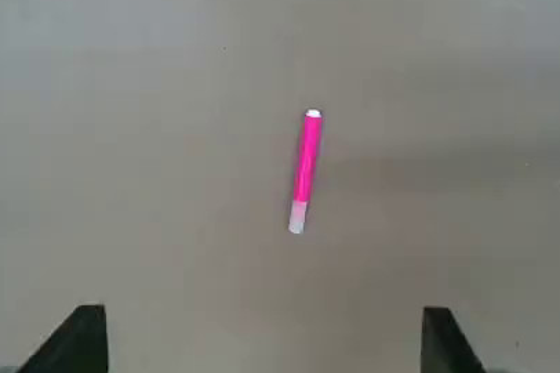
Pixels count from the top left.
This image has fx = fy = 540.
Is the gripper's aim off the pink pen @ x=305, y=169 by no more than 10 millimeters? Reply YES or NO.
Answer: NO
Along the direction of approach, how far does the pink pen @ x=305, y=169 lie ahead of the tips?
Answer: 40.3 centimeters
